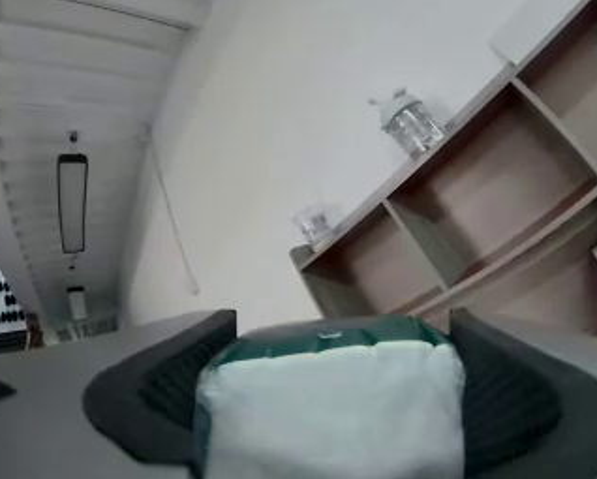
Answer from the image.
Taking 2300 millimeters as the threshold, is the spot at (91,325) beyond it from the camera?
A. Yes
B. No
A

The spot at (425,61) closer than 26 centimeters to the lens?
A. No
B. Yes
A

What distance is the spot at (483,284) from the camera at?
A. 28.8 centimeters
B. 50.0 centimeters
B

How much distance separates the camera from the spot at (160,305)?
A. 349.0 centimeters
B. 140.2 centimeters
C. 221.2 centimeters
C

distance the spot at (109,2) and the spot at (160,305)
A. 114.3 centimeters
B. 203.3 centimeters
B

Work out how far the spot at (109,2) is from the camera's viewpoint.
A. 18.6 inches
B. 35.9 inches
B

